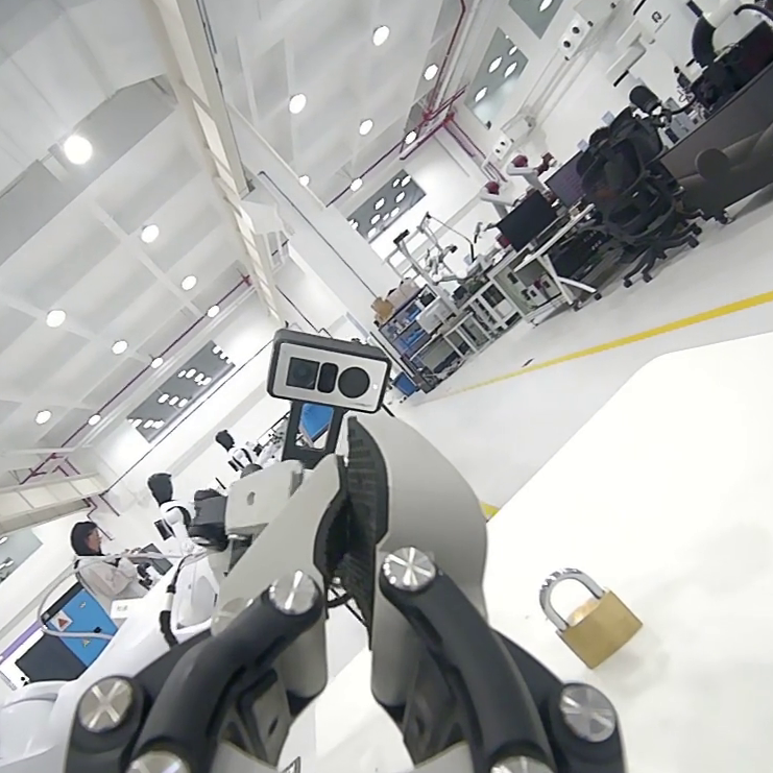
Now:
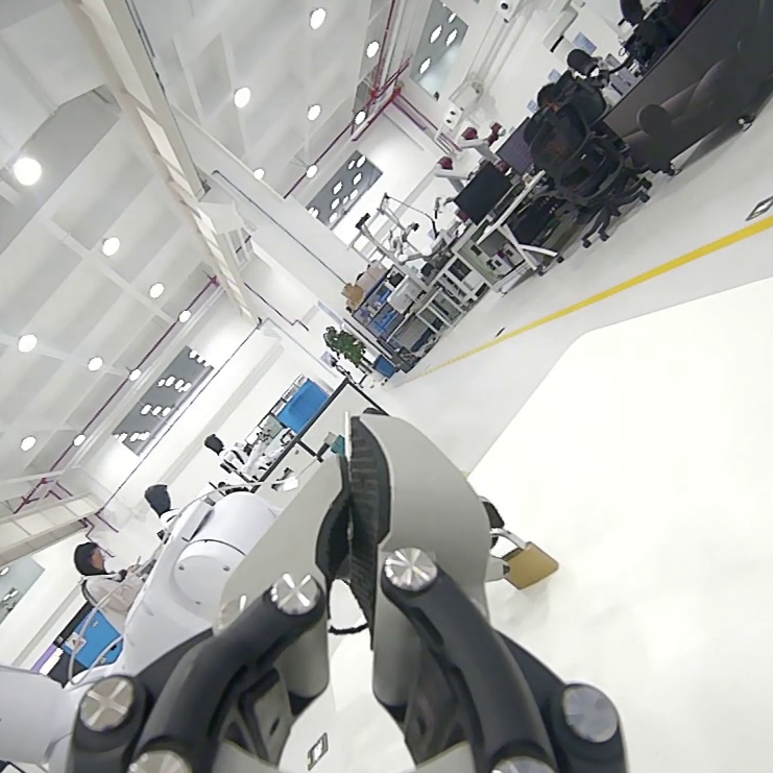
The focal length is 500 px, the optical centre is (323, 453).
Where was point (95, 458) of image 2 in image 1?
[107, 440]
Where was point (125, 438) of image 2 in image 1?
[139, 424]
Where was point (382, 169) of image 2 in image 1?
[426, 190]
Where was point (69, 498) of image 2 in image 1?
[76, 475]
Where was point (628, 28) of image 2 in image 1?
[697, 69]
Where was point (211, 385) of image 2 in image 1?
[230, 382]
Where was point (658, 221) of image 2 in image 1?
[706, 268]
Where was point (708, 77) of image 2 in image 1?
out of view
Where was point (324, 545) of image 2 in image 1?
on the gripper
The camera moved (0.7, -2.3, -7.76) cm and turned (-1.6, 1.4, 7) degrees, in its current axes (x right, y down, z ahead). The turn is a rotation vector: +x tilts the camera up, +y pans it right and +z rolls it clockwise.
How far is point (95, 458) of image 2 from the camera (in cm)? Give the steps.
In image 1: (107, 440)
Lens distortion: small
Without the rotation = (107, 440) rotated by (1.6, -1.4, -7) degrees = (91, 453)
Disparity in y = 453 − 458 = -5 px, too small to triangulate
Depth ≈ 639.8 cm
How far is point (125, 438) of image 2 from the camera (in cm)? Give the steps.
In image 1: (139, 424)
Lens distortion: small
Without the rotation = (139, 424) rotated by (1.6, -1.4, -7) degrees = (122, 433)
Disparity in y = 433 − 438 = -5 px, too small to triangulate
Depth ≈ 642.7 cm
